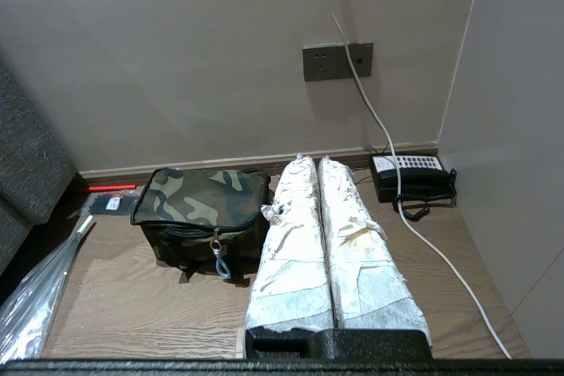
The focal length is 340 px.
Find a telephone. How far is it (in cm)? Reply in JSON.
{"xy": [429, 183], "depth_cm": 94.4}
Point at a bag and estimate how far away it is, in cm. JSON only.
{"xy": [199, 218], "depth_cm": 78.2}
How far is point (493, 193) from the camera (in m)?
0.761
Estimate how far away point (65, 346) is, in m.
0.773
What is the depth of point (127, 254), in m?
0.945
